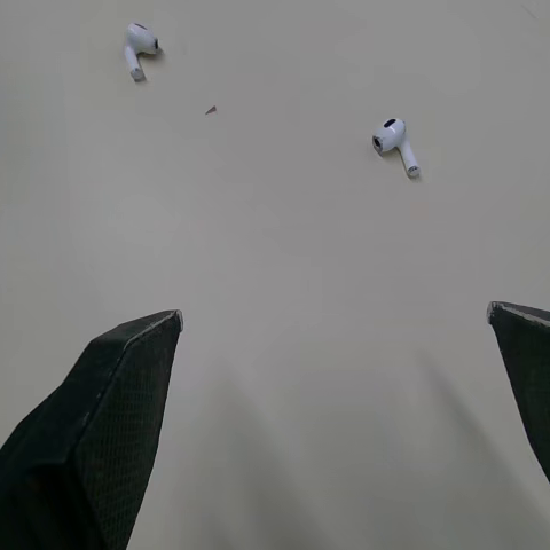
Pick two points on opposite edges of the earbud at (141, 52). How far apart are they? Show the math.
Real size ≈ 1.6 cm
Opposite edges: (125, 52), (157, 52)
Size in pixels = 157 - 125 = 32 px
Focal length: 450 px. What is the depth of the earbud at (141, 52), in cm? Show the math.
Depth = focal length × real size / size in pixels = 450 × 1.6 / 32 = 22.5 cm
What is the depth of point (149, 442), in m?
0.08
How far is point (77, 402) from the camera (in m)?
0.06
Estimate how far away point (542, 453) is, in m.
0.08
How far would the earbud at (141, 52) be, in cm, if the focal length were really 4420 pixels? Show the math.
Depth = focal length × real size / size in pixels = 4420 × 1.6 / 32 = 221.0 cm
